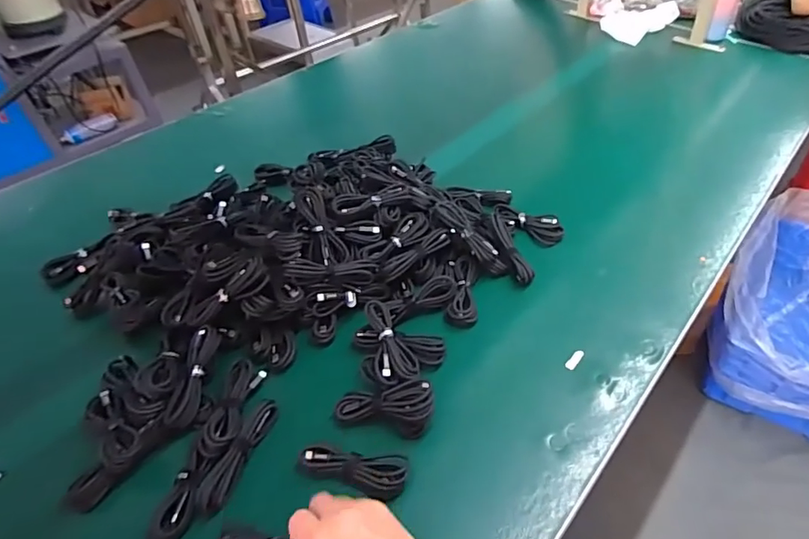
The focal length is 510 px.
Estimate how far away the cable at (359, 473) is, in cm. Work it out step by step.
Edge pixels: (297, 465), (407, 479)
Real span ≈ 10.7 cm
Apparent span = √((407 - 297)² + (479 - 465)²) = 111 px
Depth = focal length · real span / apparent span = 510 · 10.7 / 111 = 49.2 cm
